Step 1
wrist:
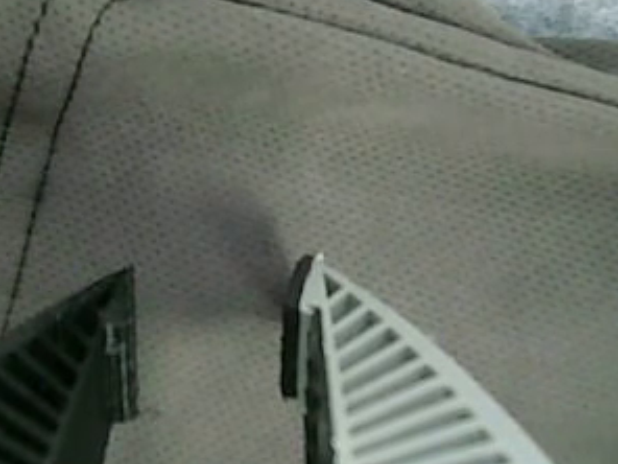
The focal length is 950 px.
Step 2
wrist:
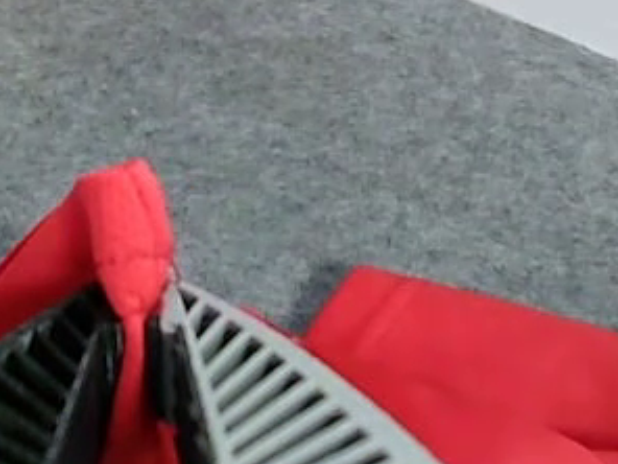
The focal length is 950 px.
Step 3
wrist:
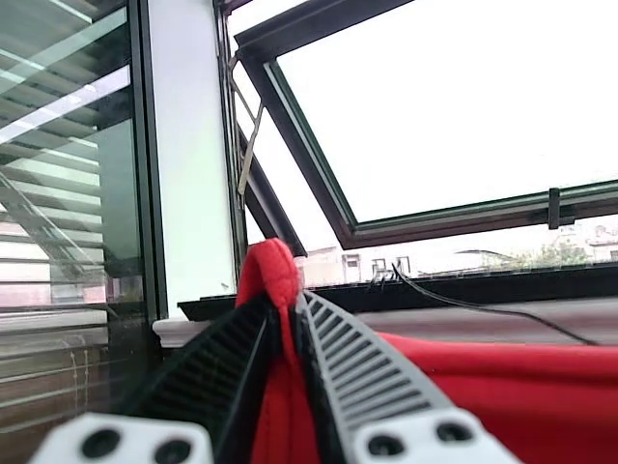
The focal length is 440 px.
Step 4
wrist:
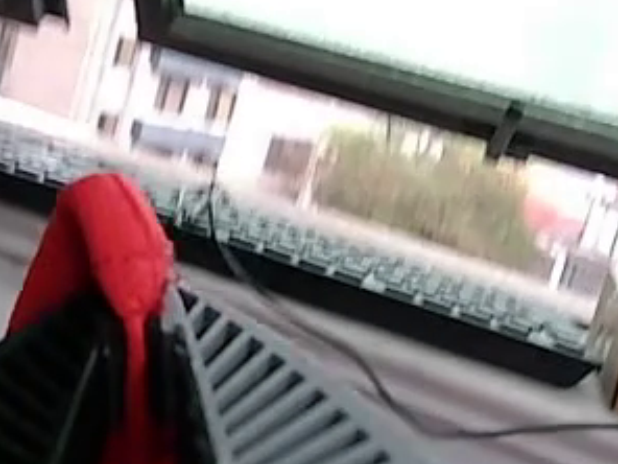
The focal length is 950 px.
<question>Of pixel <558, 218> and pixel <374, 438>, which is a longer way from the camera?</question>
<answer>pixel <558, 218></answer>
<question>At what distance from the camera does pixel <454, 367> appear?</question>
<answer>47.1 cm</answer>
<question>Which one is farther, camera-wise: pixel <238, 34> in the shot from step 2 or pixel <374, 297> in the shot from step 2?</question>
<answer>pixel <238, 34> in the shot from step 2</answer>
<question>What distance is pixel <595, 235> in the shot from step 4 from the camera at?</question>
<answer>83.2 cm</answer>
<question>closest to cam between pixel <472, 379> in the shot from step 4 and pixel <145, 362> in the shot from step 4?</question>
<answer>pixel <145, 362> in the shot from step 4</answer>
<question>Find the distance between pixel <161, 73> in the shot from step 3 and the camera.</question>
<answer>64.0 cm</answer>
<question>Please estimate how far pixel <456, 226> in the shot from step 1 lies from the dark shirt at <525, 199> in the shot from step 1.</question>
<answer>1.1 cm</answer>
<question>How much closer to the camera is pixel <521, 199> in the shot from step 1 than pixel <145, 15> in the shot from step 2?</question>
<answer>23.6 cm</answer>
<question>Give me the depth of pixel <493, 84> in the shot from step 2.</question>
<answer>39.4 cm</answer>
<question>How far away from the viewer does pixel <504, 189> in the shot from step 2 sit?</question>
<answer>35.9 cm</answer>
